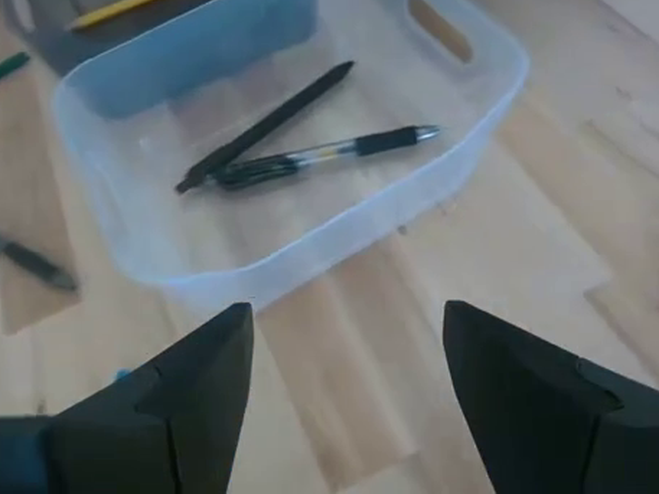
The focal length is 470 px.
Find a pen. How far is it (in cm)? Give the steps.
Location: (238, 176)
Edge pixels: (214, 181), (437, 134)
Size in pixels = √((437 − 214)² + (181 − 134)²) = 228 px
True size ≈ 13.6 cm
Depth = focal length × true size ÷ size in pixels = 470 × 13.6 ÷ 228 = 28.0 cm
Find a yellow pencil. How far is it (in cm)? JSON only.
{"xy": [97, 18], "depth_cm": 37.4}
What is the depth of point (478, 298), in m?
0.24
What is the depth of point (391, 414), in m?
0.22
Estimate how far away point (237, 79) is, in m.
0.33
